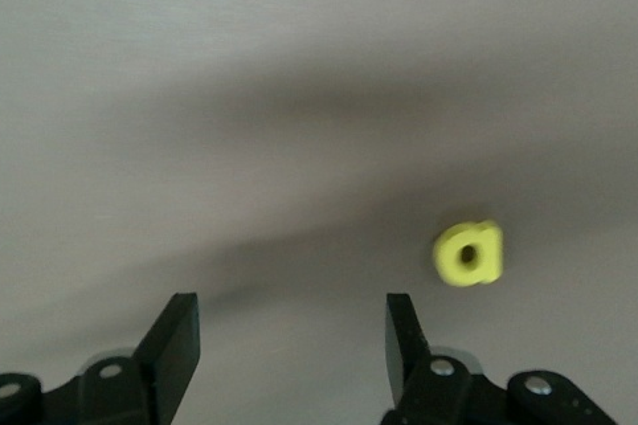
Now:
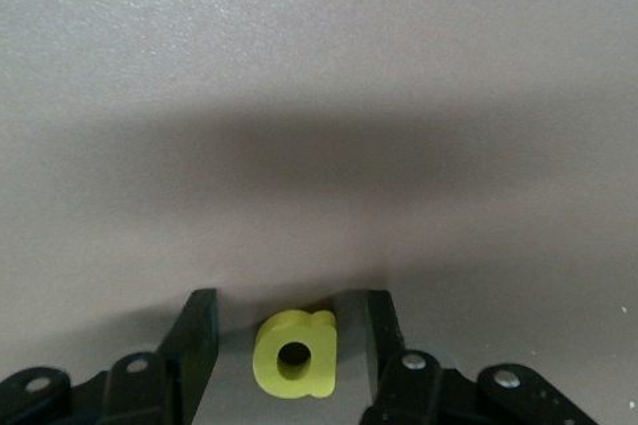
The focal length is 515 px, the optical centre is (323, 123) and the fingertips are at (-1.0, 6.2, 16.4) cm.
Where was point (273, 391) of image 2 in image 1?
[455, 282]
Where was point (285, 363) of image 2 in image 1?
[462, 261]
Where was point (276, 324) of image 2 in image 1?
[454, 234]
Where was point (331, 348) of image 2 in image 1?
[495, 246]
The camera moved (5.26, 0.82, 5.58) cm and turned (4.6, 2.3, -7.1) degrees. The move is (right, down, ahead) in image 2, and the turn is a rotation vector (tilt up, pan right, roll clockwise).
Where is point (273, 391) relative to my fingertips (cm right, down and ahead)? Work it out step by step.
Same point in image 1: (455, 282)
Lens distortion: small
Corrected for the turn = (455, 282) rotated by (-4.6, -2.3, 7.1) degrees = (413, 341)
Shift in x = 413 − 273 = 140 px
Pixels from centre = 413 − 323 = 90 px
Depth = (focal length × move right − pixels from centre × move ahead) ÷ shift = (515 × 5.26 − 90 × 5.58) ÷ 140 = (2708.9 − 502.2) ÷ 140 = 2206.7 ÷ 140 = 15.8 cm
Right of the camera = (x − centre x) × depth ÷ focal length = (273 − 323) × 15.8 ÷ 515 = -1.5 cm
Down from the camera = (y − centre y) × depth ÷ focal length = (391 − 123) × 15.8 ÷ 515 = 8.2 cm
Offset = (right, down, depth) − fingertips = (-1.5, 8.2, 15.8) − (-1.0, 6.2, 16.4) = (-0.5, 2.0, -0.6) cm
If I closed now, would that point be between the fingertips? no
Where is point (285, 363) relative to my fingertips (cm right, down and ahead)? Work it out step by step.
Same point in image 1: (462, 261)
Lens distortion: small
Corrected for the turn = (462, 261) rotated by (-4.6, -2.3, 7.1) degrees = (423, 320)
Shift in x = 423 − 285 = 138 px
Pixels from centre = 423 − 323 = 100 px
Depth = (focal length × move right − pixels from centre × move ahead) ÷ shift = (515 × 5.26 − 100 × 5.58) ÷ 138 = (2708.9 − 558) ÷ 138 = 2150.9 ÷ 138 = 15.6 cm
Right of the camera = (x − centre x) × depth ÷ focal length = (285 − 323) × 15.6 ÷ 515 = -1.2 cm
Down from the camera = (y − centre y) × depth ÷ focal length = (363 − 123) × 15.6 ÷ 515 = 7.3 cm
Offset = (right, down, depth) − fingertips = (-1.2, 7.3, 15.6) − (-1.0, 6.2, 16.4) = (-0.2, 1.1, -0.8) cm
If I closed now, would that point be between the fingertips? maybe
